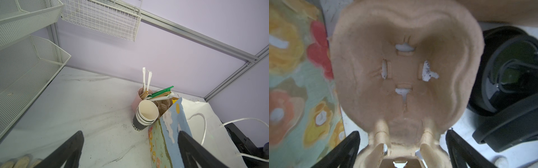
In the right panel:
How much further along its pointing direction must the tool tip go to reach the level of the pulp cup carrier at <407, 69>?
4.6 cm
